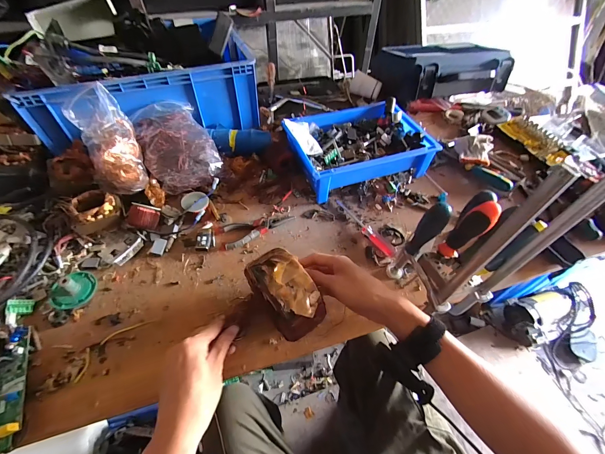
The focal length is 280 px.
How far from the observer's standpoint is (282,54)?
1185 millimetres

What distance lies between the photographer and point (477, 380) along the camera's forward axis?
0.321 metres

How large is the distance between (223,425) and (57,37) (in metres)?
0.849

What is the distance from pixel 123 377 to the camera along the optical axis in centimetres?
41.4

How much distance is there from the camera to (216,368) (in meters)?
0.346

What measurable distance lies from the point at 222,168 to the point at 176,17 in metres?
0.539

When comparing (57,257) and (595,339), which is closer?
(57,257)

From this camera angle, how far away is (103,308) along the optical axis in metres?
0.472

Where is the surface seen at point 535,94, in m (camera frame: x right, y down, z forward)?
(1.180, -0.671, 1.429)

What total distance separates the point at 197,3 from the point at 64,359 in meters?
0.943

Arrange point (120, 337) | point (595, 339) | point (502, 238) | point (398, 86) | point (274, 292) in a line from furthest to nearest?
point (595, 339), point (398, 86), point (120, 337), point (274, 292), point (502, 238)

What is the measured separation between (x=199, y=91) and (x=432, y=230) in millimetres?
584

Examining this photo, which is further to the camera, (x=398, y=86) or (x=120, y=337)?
(x=398, y=86)

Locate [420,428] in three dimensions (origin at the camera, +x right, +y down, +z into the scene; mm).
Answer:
(207, 356, 497)

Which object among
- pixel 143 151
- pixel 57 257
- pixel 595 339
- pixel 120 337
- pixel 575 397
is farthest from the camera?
pixel 595 339

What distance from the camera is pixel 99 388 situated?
40.1 centimetres

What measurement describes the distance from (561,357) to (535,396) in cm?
22.3

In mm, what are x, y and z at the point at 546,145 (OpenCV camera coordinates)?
(648, -215, 749)

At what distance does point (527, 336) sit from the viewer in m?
1.101

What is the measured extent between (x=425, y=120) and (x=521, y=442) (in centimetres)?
78.6

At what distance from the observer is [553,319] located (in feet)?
3.684

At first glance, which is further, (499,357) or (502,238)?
(499,357)

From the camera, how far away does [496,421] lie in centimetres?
31.0
